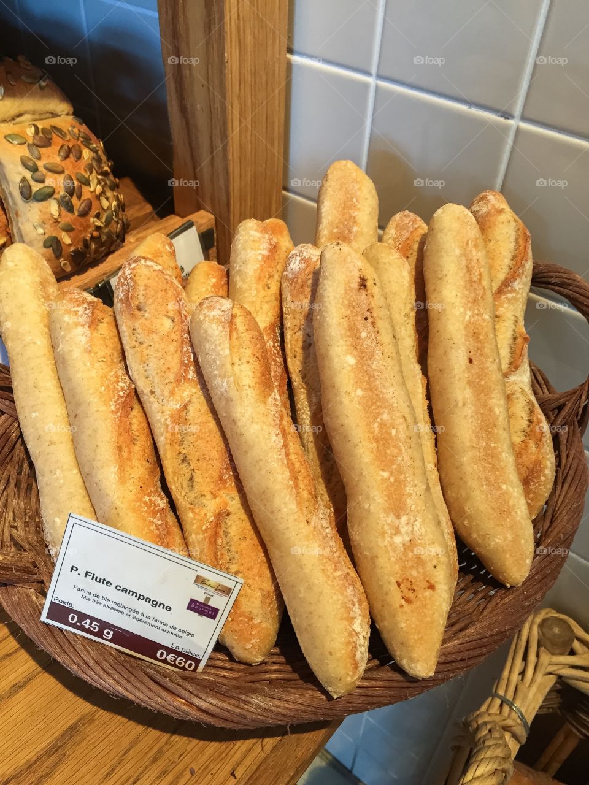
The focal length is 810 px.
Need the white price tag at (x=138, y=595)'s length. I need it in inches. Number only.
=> 4.9
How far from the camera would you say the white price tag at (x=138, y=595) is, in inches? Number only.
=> 22.3
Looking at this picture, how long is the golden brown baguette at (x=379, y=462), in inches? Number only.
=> 12.8
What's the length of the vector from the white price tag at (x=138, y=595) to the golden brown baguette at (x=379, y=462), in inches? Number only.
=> 7.7
